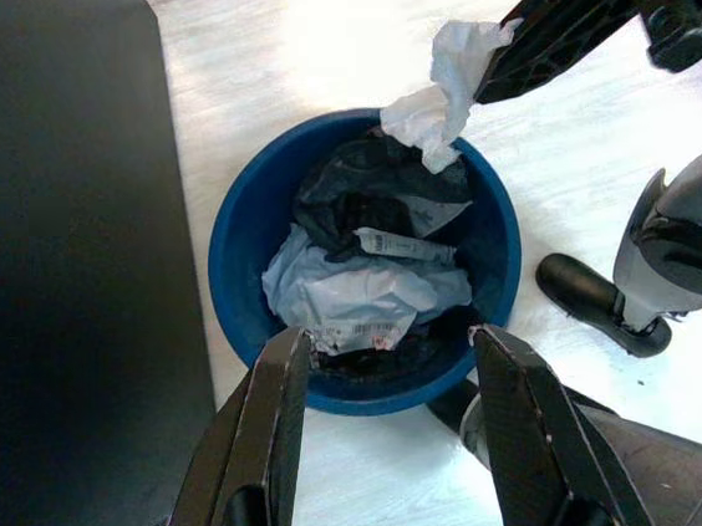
By how much does the camera's distance to the surface at (352, 519) exceed its distance to the surface at (219, 241)? No need to be exact. Reply in plain English.
Behind the surface at (219, 241), at a greater camera distance, sits the surface at (352, 519), by 6 inches.

I'd like the distance from the camera to the surface at (381, 173). No need to be exact. Reply in plain English.
From the lens, the surface at (381, 173) is about 20 inches away.

Could you check which is nearer to the camera, the surface at (362, 36) or the surface at (425, 338)? Reply in plain English.
When the surface at (362, 36) and the surface at (425, 338) are compared by distance to the camera, the closer is the surface at (425, 338).

